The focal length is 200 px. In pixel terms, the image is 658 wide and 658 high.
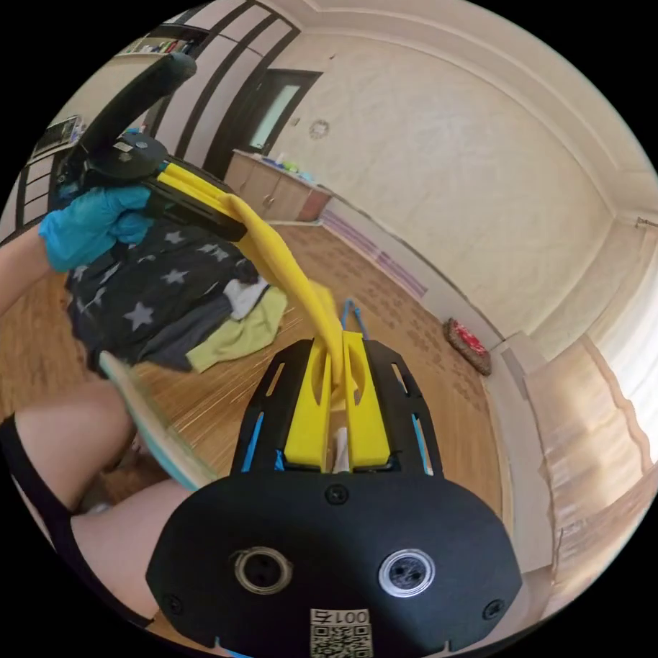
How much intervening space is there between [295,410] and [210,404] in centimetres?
35.7

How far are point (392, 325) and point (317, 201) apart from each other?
1.359 metres

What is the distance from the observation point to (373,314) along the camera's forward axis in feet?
3.507

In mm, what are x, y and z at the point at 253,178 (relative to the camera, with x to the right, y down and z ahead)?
(-737, -1465, 1575)

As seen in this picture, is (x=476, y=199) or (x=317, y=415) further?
(x=476, y=199)

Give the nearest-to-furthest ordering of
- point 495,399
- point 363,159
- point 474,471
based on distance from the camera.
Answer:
1. point 474,471
2. point 495,399
3. point 363,159

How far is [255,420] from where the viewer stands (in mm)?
68

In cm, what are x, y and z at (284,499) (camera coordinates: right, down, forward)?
(-1.2, 4.5, 4.1)

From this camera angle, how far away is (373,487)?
1.72 inches

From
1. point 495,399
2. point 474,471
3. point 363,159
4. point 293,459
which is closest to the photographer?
point 293,459

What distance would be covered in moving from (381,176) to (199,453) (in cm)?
214.9

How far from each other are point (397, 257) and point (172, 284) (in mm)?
1792

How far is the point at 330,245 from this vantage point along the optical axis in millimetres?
1570

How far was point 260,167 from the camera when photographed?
4.944ft

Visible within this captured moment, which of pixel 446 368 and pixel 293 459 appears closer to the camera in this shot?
pixel 293 459

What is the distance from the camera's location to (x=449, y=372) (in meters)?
1.122

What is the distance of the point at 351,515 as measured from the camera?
0.038 m

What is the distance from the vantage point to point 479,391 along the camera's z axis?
1.200 m

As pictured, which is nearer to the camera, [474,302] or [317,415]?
[317,415]

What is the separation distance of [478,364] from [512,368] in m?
0.343

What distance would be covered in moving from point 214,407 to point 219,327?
20.8 centimetres

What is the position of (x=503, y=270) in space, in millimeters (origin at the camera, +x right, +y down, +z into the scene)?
(1594, -554, 1386)

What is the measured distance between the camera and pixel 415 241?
164.7cm
